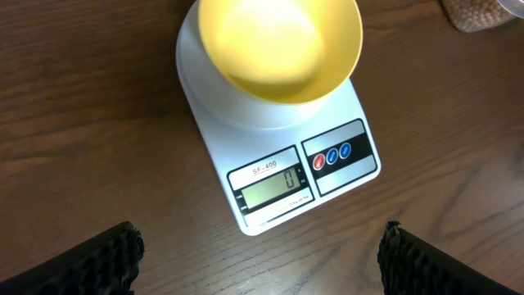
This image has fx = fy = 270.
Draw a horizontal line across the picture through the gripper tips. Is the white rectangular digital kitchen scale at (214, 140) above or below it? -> Above
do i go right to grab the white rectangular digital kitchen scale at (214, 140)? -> No
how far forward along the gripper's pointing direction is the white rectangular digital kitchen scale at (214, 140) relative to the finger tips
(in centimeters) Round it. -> 14 centimeters
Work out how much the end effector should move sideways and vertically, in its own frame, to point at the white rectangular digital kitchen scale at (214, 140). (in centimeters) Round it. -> Left: 4 centimeters; down: 2 centimeters
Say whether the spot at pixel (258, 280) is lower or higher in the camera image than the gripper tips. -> Lower
